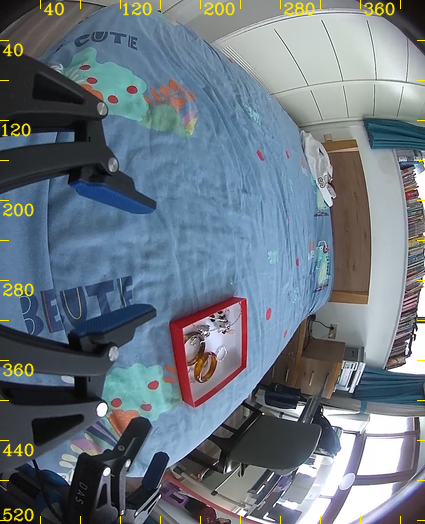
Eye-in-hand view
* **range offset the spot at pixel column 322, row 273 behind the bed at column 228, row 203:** 0.875 m.
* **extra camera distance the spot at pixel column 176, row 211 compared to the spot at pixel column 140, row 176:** 0.059 m.
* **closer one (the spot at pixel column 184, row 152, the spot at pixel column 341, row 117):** The spot at pixel column 184, row 152.
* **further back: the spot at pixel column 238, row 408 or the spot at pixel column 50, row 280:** The spot at pixel column 238, row 408.
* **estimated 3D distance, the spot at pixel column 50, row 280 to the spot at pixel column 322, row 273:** 1.580 m.
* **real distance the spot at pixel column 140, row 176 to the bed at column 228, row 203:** 0.230 m.
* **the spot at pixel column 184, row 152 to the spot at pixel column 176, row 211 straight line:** 0.124 m.
